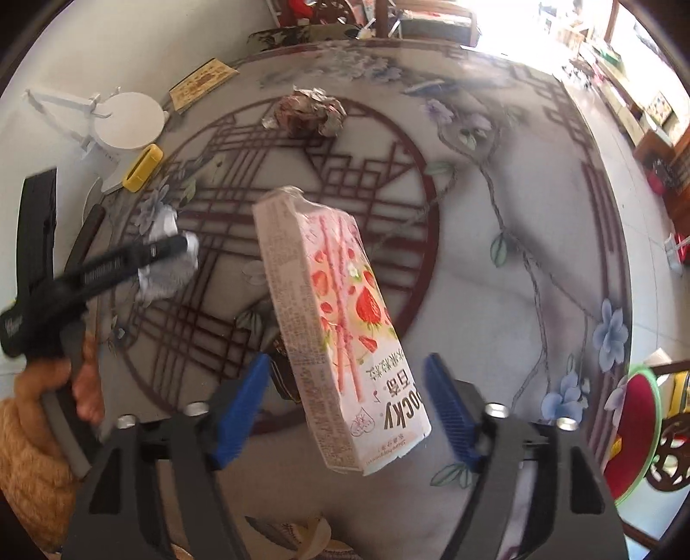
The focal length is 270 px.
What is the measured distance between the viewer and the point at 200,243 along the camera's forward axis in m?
0.250

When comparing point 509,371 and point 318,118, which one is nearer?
point 509,371

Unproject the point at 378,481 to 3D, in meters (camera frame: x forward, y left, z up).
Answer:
(0.161, -0.025, -0.145)

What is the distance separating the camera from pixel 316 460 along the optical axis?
0.570 ft

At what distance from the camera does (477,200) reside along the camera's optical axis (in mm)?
208

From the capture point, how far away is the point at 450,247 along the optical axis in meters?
0.201

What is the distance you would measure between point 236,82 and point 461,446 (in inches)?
23.27

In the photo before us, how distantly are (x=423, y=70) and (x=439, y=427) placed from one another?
17.54 inches

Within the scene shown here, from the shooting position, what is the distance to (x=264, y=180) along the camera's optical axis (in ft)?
0.842

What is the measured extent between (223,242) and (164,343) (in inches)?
4.92

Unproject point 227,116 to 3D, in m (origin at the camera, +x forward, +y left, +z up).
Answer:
(0.320, 0.186, 0.274)

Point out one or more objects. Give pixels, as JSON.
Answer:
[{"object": "pink strawberry-stick carton", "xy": [336, 327]}]

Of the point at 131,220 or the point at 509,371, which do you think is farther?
the point at 131,220

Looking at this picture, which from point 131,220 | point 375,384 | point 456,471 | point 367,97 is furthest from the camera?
point 131,220

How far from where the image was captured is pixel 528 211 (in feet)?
0.644

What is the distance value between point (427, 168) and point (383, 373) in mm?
195

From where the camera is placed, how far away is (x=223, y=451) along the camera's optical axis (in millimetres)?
62

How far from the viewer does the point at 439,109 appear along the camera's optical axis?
0.248 m
